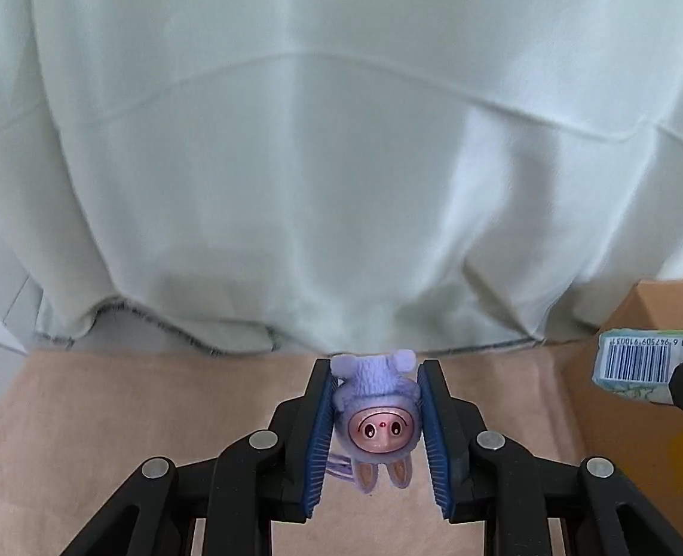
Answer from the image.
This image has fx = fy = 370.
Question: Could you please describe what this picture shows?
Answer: A black gripper with blue pads holds a small purple plush toy upside down above a tan surface, with a pale curtain behind it and a cardboard box and a barcoded item at the right.

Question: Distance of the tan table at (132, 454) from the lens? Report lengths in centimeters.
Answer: 27.3cm

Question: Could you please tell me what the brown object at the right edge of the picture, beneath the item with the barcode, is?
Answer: A cardboard box

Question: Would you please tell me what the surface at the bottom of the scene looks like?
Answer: It is a flat, tan surface that looks slightly wrinkled.

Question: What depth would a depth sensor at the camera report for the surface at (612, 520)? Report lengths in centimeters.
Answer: 4.3cm

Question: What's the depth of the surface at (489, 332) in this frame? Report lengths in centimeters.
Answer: 37.0cm

